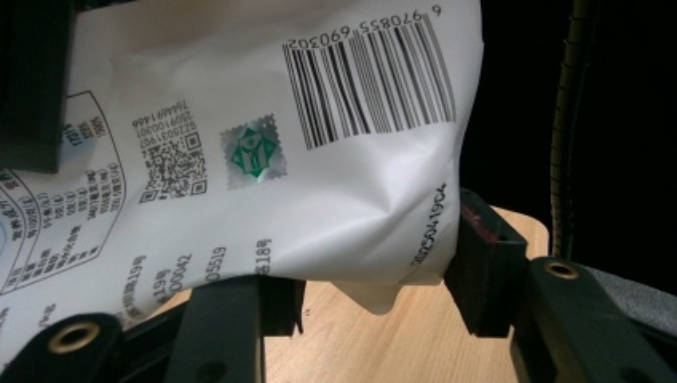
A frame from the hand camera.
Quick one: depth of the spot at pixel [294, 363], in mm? 213 mm
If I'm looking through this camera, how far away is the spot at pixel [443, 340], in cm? 23.1 cm
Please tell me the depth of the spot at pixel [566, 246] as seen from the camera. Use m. 0.240 m
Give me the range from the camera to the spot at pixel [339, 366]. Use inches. 8.4 in
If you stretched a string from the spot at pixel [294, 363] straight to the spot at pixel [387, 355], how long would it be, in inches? 2.3 in
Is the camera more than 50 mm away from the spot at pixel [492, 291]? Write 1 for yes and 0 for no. 1
